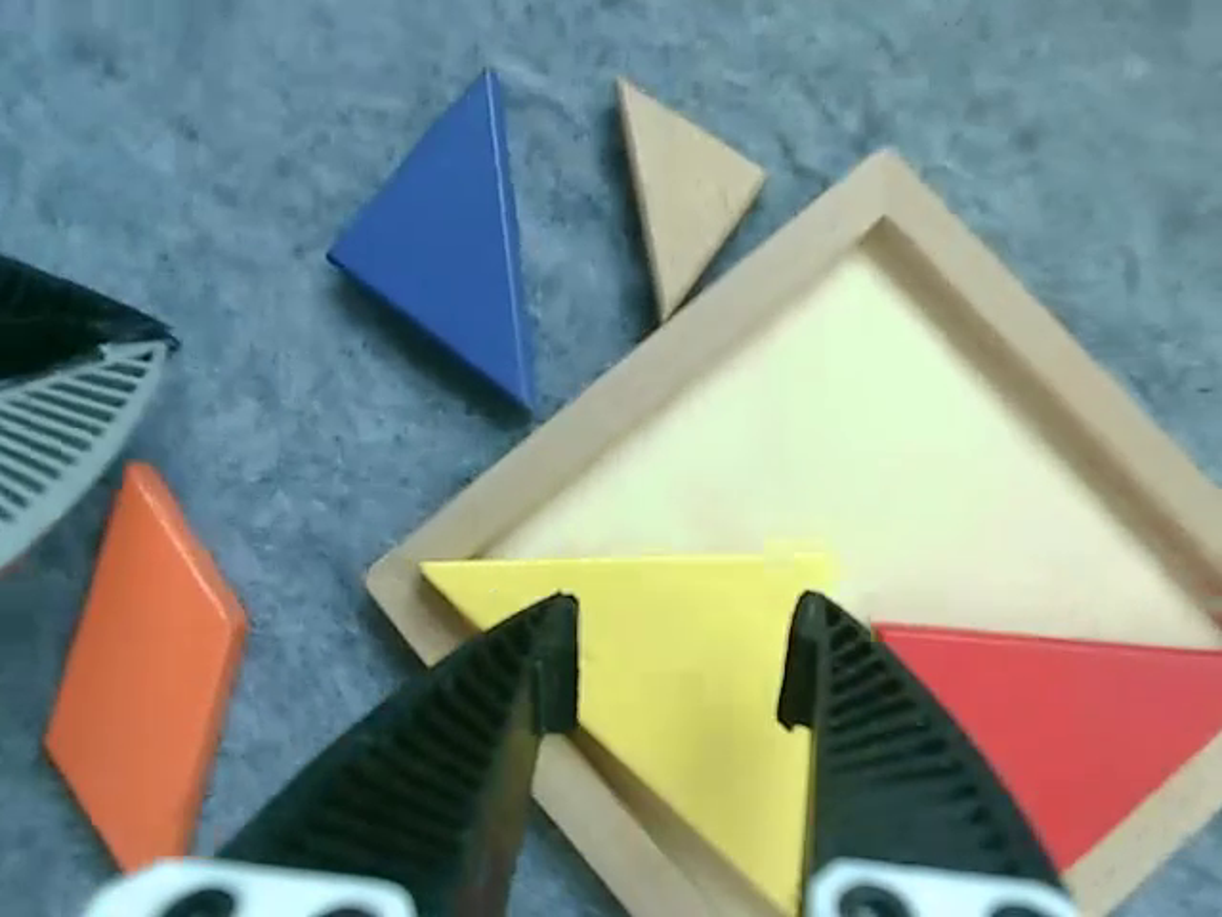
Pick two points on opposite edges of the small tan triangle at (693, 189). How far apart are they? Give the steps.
Real size: about 2.3 cm
Endpoints: (637, 201), (764, 175)
Apparent size = sqrt((764 - 637)^2 + (201 - 175)^2) = 130 px
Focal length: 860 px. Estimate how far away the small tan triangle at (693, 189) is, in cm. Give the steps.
Depth = focal length * real size / apparent size = 860 * 2.3 / 130 = 15.2 cm
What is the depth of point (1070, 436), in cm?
15.2
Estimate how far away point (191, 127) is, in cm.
16.5
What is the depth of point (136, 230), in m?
0.163
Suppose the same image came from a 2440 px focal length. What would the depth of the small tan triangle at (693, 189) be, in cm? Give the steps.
Depth = focal length * real size / apparent size = 2440 * 2.3 / 130 = 43.2 cm
